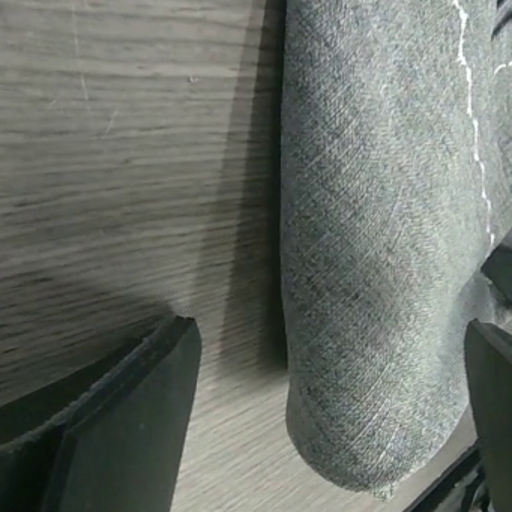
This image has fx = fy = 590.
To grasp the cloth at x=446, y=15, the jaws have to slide right.
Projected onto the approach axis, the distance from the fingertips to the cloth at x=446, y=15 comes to 89 mm.
